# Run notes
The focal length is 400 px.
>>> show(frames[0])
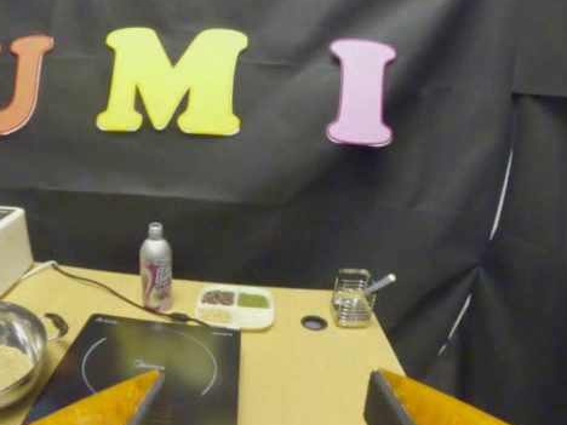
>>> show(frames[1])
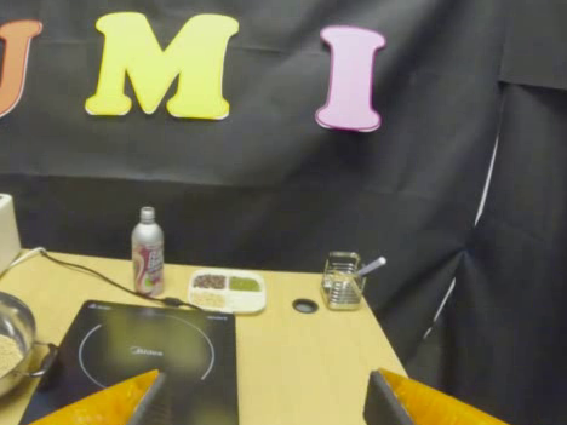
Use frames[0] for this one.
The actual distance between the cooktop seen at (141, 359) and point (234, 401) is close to 6.4 in.
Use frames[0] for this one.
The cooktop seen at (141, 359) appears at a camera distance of 20.0 in.
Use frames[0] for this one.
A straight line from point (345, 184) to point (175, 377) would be 25.0 in long.
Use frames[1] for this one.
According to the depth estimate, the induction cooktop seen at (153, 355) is 19.4 in from the camera.
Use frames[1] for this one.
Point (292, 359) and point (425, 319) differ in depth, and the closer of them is point (292, 359).
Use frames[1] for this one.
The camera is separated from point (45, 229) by 34.0 in.
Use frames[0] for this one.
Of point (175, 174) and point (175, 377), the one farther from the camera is point (175, 174).
